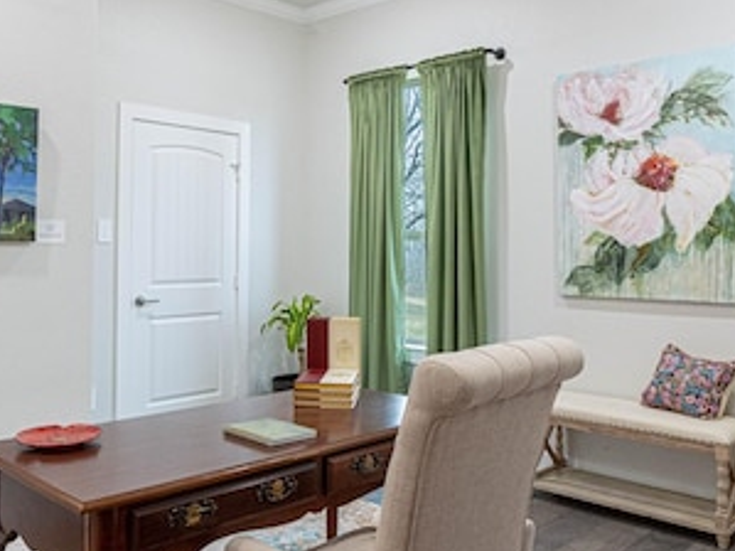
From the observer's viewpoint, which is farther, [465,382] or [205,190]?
[205,190]

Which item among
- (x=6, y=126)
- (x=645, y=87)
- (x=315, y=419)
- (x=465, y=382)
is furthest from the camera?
(x=645, y=87)

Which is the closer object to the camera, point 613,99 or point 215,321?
point 613,99

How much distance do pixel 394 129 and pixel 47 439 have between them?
11.2ft

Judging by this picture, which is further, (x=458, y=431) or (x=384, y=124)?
(x=384, y=124)

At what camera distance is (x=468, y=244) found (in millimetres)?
4338

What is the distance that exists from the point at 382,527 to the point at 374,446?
21.6 inches

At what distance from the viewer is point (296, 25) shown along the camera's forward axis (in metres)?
5.44

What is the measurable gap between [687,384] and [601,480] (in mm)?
713

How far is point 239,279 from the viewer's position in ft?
16.8

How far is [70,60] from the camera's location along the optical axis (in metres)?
3.43

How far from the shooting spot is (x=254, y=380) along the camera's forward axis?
5252 mm

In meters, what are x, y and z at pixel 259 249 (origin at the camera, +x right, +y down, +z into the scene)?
(-0.79, -0.19, 5.25)

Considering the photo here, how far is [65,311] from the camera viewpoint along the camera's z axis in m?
3.47

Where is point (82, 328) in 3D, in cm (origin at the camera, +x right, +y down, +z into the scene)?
(-140, 25, 354)

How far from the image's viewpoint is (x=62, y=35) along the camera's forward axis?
340 centimetres

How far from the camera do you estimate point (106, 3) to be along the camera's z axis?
4.28 m

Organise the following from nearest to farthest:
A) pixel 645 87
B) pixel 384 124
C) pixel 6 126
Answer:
1. pixel 6 126
2. pixel 645 87
3. pixel 384 124

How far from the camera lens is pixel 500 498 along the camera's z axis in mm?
1614

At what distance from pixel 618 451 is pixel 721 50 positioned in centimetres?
207

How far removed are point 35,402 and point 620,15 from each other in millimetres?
3513

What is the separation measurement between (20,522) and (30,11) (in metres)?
2.51

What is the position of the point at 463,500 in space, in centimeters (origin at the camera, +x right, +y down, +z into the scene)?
(19, 45, 150)
